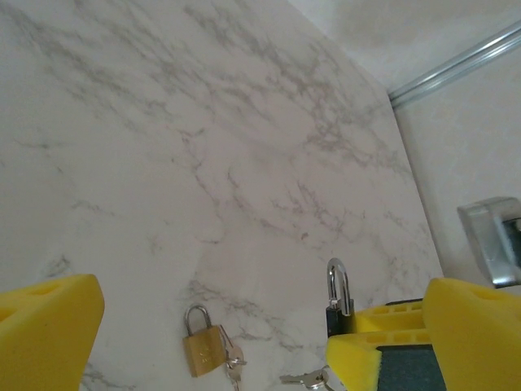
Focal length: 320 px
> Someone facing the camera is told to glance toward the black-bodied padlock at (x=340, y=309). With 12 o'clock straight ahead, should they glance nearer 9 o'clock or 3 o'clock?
9 o'clock.
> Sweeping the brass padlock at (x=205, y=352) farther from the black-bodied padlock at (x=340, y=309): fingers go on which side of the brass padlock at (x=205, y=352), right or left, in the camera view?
Right.
